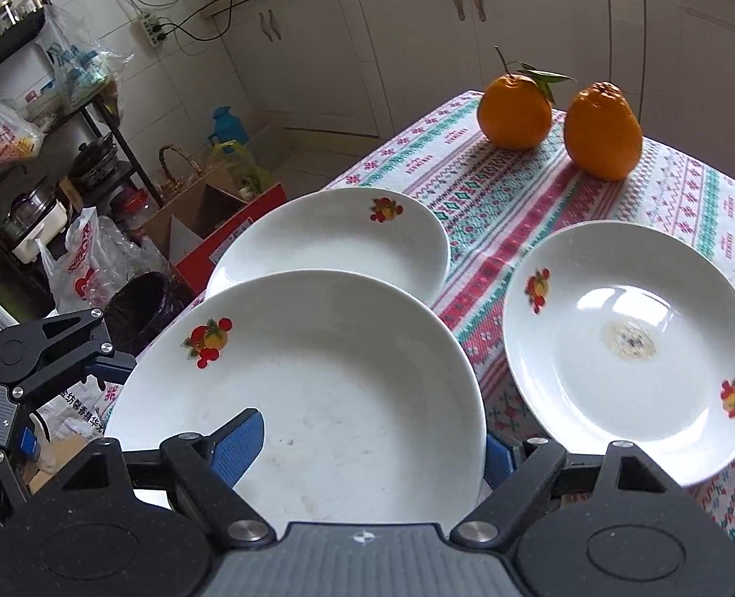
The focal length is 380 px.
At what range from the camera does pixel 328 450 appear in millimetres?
152

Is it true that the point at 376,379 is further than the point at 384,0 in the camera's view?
No

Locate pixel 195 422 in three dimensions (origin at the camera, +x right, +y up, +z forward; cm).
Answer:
(-8.6, -6.0, 17.4)

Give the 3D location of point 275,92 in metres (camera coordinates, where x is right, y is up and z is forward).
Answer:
(-0.408, 0.940, 1.554)

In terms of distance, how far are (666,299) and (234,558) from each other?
0.29 m

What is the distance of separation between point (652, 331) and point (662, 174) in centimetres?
21.4

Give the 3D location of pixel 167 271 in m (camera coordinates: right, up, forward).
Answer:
(-0.591, 0.088, 1.049)

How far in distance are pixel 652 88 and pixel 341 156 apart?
1256mm

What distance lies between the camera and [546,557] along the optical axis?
0.04 m

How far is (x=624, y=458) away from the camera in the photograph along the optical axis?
0.07m

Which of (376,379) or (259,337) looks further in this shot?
(259,337)

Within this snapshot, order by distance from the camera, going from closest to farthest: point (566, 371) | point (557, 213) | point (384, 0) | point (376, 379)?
1. point (376, 379)
2. point (566, 371)
3. point (557, 213)
4. point (384, 0)

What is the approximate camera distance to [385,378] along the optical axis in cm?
15.9

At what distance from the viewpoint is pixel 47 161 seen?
1.10m

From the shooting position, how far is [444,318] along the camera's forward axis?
0.26m

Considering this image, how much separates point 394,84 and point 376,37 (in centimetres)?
18.4

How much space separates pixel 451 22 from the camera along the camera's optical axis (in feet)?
2.86

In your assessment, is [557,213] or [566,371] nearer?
[566,371]

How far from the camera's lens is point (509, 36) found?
80.5 centimetres

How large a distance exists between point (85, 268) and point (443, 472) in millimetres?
1241

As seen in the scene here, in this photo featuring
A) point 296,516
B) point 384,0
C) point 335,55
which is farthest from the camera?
point 335,55

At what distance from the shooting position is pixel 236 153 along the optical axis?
47.81 inches

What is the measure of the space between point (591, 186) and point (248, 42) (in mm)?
1641
